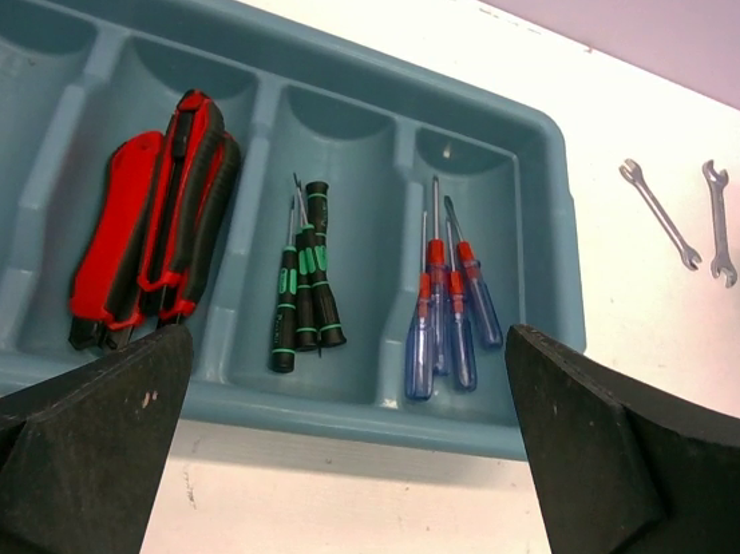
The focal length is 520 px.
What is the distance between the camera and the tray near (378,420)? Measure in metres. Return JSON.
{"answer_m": 0.310}
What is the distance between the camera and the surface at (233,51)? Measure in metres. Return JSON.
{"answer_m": 0.404}
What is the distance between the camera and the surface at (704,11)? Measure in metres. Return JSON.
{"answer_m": 0.633}
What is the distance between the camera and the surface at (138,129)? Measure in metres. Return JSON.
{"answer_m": 0.401}
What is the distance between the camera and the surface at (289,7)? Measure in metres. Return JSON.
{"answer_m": 0.525}
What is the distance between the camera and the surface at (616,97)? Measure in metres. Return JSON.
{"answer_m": 0.667}
